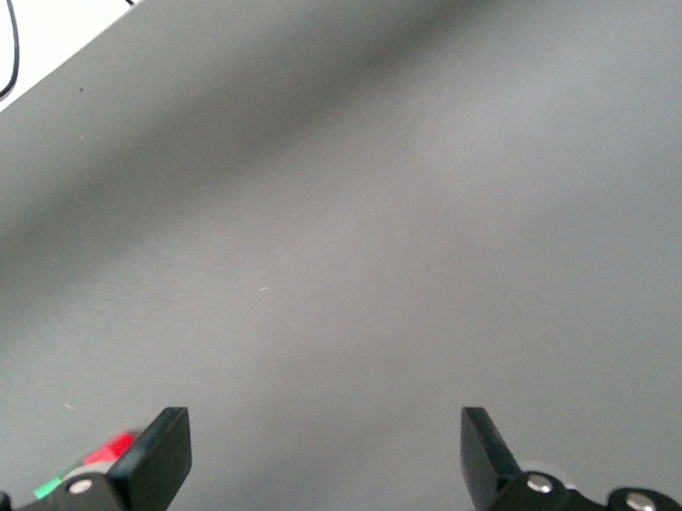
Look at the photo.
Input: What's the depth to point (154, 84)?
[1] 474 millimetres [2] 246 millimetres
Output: 1
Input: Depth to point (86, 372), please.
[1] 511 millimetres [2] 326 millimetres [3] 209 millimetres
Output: 1
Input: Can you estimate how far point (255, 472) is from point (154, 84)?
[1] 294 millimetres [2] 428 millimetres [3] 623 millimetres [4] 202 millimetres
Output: 2
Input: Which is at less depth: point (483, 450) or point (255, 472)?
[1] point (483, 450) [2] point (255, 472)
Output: 1
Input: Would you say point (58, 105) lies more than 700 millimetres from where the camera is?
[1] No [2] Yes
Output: 1
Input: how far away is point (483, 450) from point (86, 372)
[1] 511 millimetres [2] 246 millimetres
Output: 1
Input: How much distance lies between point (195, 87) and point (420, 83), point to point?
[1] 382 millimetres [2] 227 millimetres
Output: 2
